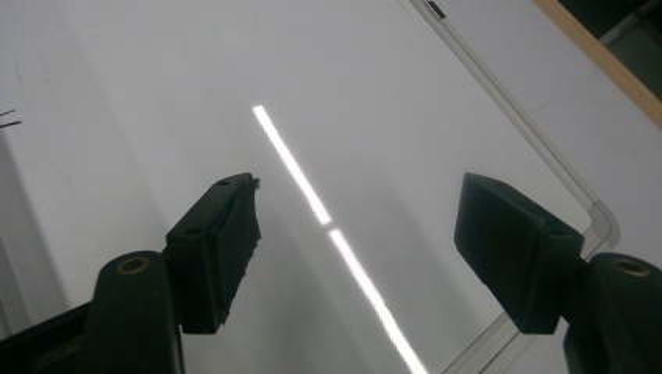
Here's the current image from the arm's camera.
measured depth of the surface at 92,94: 15.4 cm
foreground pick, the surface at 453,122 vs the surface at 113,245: the surface at 113,245
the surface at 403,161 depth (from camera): 19.8 cm
